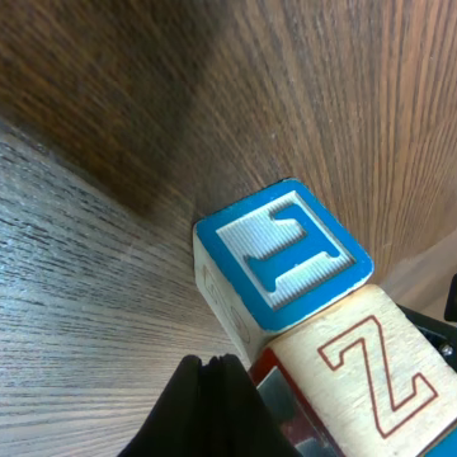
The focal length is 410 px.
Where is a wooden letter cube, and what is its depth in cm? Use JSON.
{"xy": [283, 262], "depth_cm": 8.8}
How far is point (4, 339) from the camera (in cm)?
8.9
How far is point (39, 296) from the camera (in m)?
0.08
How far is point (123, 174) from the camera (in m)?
0.07
